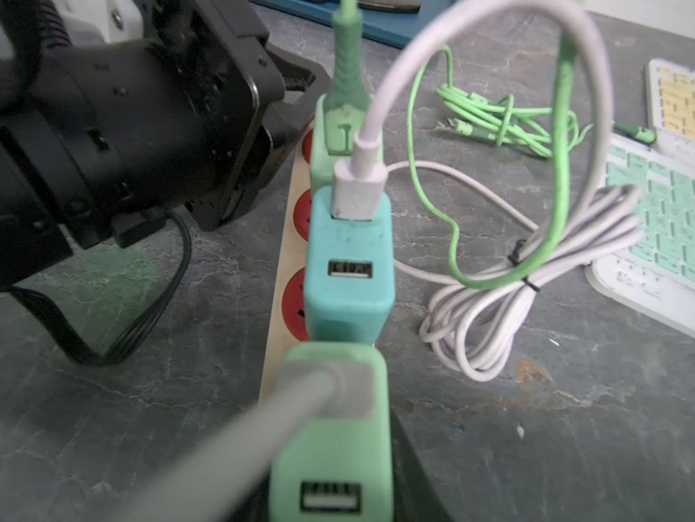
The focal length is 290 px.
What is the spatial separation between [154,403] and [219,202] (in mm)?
91

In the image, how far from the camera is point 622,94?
29.4cm

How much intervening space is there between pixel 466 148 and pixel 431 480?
0.21m

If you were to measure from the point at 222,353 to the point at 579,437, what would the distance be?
18.2 centimetres

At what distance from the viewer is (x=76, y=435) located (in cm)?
11.9

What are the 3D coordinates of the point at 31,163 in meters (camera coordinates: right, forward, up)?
(-0.084, 0.072, 0.024)

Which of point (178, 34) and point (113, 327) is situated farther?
point (113, 327)

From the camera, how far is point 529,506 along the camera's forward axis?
13.6 cm

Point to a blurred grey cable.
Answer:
[237,443]

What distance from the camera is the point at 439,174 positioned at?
216mm

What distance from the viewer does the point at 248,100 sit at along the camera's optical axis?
9.0 cm

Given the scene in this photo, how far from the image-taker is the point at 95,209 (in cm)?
8.7

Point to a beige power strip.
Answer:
(286, 271)

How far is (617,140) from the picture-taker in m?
0.25

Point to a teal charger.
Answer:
(347, 280)

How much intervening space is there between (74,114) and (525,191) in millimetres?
251

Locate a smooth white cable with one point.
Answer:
(484, 316)

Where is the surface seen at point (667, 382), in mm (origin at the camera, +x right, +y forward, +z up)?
(176, 172, -62)

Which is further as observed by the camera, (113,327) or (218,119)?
(113,327)

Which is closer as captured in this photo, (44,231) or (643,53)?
(44,231)

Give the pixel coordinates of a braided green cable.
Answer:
(502, 118)

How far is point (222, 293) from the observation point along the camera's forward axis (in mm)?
155
